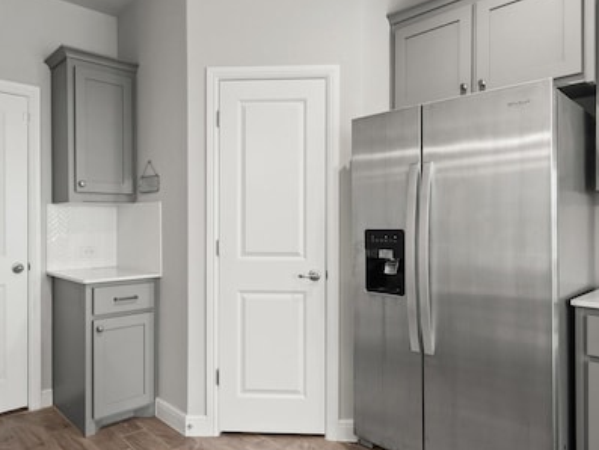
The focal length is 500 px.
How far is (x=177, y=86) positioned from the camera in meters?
3.04

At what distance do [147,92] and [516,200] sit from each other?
2.41m

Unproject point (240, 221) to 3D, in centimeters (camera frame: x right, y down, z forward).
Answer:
(-36, -2, 295)

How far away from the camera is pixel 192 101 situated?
2945mm

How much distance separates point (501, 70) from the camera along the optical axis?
270 centimetres

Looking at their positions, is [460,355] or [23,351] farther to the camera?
[23,351]

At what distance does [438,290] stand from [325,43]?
155 cm

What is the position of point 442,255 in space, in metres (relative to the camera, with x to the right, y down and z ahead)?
(0.65, 0.14, 2.36)

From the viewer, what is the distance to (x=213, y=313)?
2.94 m

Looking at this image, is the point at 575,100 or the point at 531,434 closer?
the point at 531,434

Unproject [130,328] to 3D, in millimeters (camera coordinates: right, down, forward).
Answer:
(-1065, 649, 3049)

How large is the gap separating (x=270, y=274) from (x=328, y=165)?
0.72 metres

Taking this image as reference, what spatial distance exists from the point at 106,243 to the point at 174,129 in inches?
43.6

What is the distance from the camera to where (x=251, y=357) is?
295cm

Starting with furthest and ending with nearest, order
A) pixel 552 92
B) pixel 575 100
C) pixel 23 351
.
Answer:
pixel 23 351 → pixel 575 100 → pixel 552 92

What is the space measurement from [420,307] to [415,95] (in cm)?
130

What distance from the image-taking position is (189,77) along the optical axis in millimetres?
2935

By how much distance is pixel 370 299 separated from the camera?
2623 mm

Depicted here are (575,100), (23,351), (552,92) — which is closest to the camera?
(552,92)

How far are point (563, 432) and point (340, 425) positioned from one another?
1157 millimetres

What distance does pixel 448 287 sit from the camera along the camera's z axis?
2342 mm

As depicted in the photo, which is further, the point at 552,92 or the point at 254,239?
the point at 254,239

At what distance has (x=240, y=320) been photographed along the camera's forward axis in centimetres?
295
